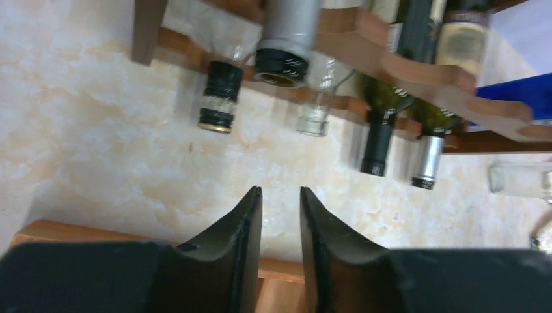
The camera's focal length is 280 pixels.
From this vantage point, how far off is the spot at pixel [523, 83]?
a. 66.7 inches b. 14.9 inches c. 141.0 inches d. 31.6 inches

b

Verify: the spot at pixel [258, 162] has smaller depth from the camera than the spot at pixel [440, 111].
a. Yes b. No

a

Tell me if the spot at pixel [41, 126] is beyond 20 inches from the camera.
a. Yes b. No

b

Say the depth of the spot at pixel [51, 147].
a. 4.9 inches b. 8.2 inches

b

